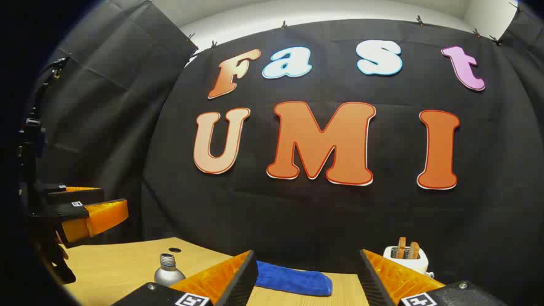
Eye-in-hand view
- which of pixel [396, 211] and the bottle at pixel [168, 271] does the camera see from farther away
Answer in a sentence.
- That would be pixel [396, 211].
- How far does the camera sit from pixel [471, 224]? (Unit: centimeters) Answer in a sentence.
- The camera is 34.1 cm from pixel [471, 224].
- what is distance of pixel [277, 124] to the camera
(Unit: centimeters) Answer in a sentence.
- The depth is 75.9 cm.
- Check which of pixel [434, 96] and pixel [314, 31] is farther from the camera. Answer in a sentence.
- I think pixel [314, 31].
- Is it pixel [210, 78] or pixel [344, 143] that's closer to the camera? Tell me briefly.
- Should be pixel [344, 143].
